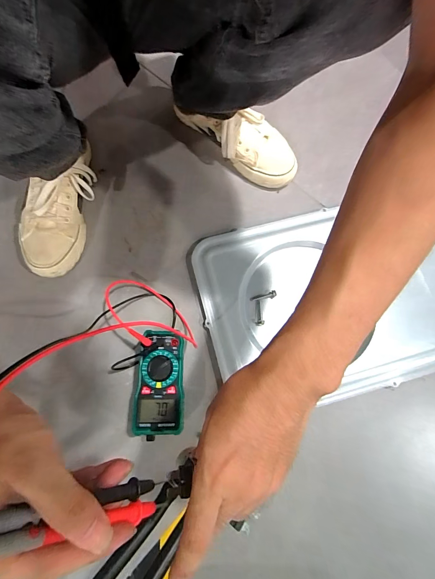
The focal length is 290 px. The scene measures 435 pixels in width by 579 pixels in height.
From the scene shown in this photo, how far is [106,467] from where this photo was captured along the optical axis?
0.21m

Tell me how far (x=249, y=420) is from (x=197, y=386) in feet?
0.82

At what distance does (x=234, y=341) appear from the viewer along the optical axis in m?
0.44

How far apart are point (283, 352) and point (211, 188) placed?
15.96 inches

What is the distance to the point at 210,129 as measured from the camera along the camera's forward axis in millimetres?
488

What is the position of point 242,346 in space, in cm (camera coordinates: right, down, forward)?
(3.9, 8.6, 44.3)

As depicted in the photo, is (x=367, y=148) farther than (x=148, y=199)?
No

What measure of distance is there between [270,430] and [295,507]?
0.953ft

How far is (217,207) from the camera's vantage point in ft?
1.70

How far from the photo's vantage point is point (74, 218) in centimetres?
46.1

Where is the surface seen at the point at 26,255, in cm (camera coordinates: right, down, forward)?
(-29.5, -5.3, 44.9)

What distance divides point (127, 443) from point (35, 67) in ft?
1.37

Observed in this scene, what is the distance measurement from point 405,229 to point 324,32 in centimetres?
14.5

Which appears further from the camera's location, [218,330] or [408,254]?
[218,330]

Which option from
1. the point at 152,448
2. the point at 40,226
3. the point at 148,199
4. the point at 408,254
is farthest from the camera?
the point at 148,199

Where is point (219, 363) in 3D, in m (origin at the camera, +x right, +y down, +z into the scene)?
(0.003, 0.110, 0.432)

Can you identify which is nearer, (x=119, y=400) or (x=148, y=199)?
(x=119, y=400)

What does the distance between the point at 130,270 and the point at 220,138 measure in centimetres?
26.5

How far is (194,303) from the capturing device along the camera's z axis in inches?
18.33

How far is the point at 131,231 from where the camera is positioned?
1.645 feet

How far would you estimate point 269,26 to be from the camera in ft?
0.68

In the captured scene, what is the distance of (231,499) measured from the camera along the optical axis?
19.0 centimetres

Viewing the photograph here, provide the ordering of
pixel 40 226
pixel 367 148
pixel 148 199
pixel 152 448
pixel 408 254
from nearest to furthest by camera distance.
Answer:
1. pixel 408 254
2. pixel 367 148
3. pixel 152 448
4. pixel 40 226
5. pixel 148 199
